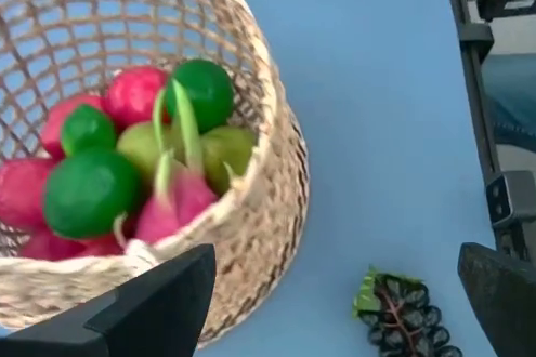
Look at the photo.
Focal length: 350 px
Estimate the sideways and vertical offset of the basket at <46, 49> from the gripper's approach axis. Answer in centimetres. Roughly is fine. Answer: Left by 27 cm; up by 8 cm.
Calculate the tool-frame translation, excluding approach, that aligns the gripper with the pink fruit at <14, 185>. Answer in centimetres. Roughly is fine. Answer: Left by 29 cm; down by 5 cm.
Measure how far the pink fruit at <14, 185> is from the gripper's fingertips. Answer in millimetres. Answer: Around 364 mm.
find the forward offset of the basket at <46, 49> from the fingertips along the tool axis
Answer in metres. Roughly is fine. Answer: Around 0.28 m.
